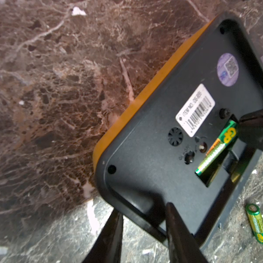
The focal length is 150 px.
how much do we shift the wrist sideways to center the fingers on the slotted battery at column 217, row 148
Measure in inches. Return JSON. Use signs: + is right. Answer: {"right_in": 2.1}
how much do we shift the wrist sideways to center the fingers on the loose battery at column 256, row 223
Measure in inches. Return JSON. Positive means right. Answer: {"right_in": 5.3}
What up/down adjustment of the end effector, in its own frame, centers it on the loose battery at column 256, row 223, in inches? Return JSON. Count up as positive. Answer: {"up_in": -3.4}
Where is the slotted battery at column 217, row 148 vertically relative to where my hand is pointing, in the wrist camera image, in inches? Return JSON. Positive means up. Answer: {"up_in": 1.1}
